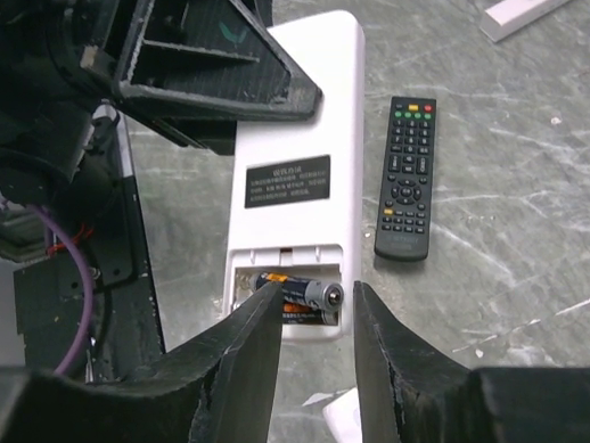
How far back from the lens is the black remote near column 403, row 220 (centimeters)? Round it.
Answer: 40cm
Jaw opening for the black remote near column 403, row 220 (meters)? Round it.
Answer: 0.05m
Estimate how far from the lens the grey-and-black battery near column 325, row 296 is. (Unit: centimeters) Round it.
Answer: 15cm
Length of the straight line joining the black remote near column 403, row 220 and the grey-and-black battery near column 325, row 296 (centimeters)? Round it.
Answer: 26cm
